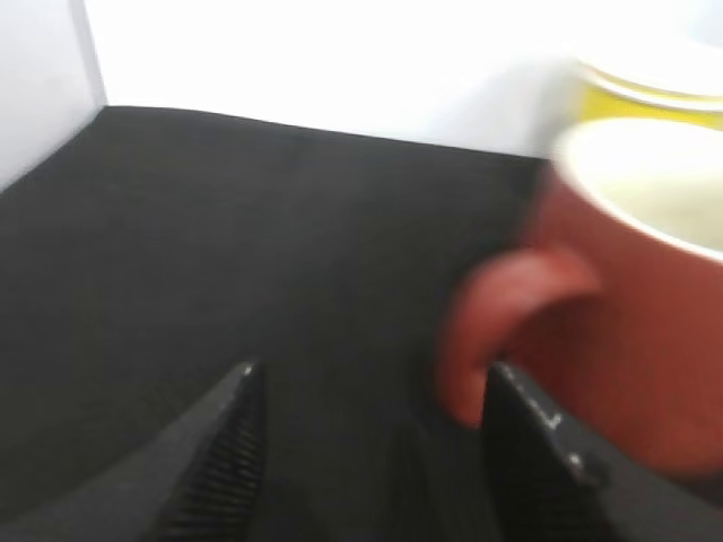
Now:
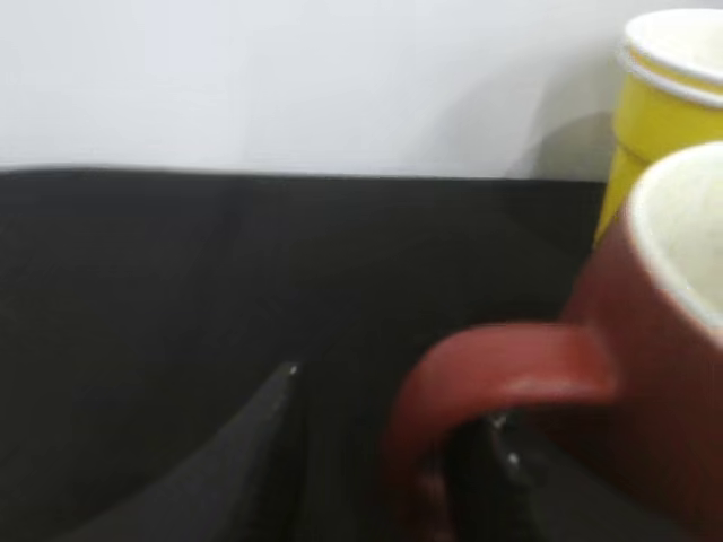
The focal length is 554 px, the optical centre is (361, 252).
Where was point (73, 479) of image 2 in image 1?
[181, 278]
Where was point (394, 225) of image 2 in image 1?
[413, 174]
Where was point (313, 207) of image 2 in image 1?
[355, 155]
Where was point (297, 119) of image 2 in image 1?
[354, 90]
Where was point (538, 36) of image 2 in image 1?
[541, 46]
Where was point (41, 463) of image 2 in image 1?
[161, 268]
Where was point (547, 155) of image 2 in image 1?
[543, 141]
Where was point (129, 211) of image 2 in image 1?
[224, 141]
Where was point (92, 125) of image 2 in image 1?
[204, 78]
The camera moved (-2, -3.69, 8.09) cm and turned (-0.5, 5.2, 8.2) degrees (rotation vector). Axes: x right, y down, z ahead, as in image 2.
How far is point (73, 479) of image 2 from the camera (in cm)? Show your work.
Same point in image 1: (181, 278)
Lens distortion: small
With the camera's turn undone = (181, 278) rotated by (0.5, -5.2, -8.2) degrees = (129, 304)
Parallax in y = 304 - 479 = -175 px
Pixels from centre = 304 - 252 = 52 px
Depth = (focal length × move down - pixels from centre × move ahead) / parallax = (554 × (-3.69) - 52 × 8.09) / (-175) = (-2044.26 - 420.68) / (-175) = -2464.94 / (-175) = 14.1 cm
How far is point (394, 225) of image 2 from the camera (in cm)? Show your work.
Same point in image 1: (413, 174)
Lens distortion: small
With the camera's turn undone = (413, 174) rotated by (0.5, -5.2, -8.2) degrees = (351, 166)
Parallax in y = 166 - 225 = -59 px
Pixels from centre = 166 - 252 = -86 px
Depth = (focal length × move down - pixels from centre × move ahead) / parallax = (554 × (-3.69) - (-86) × 8.09) / (-59) = (-2044.26 - (-695.74)) / (-59) = -1348.52 / (-59) = 22.9 cm
